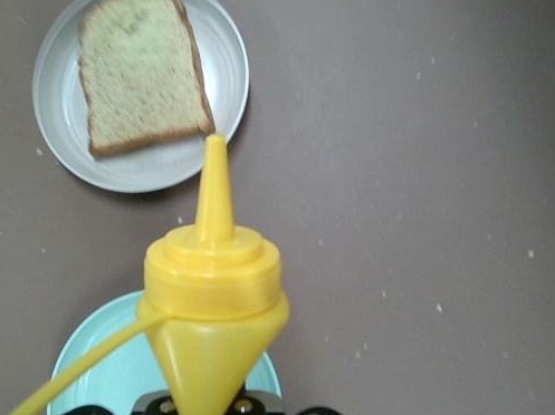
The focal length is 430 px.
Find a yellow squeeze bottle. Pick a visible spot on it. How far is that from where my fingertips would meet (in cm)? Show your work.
Where the fingertips would meet: at (218, 375), depth ≈ 16.4 cm
Yellow squeeze bottle: at (213, 272), depth ≈ 10.4 cm
Ahead = object depth - fingertip depth = 10.4 - 16.4 = -6.0 cm
Right of the fingertips ≈ 0.3 cm
Down from the fingertips ≈ -4.7 cm
Distance = √(ahead² + right² + down²) = √((-6.0)² + 0.3² + (-4.7)²) = 7.6 cm
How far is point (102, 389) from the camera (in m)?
0.37
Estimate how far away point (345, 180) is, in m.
0.38
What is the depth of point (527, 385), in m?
0.34
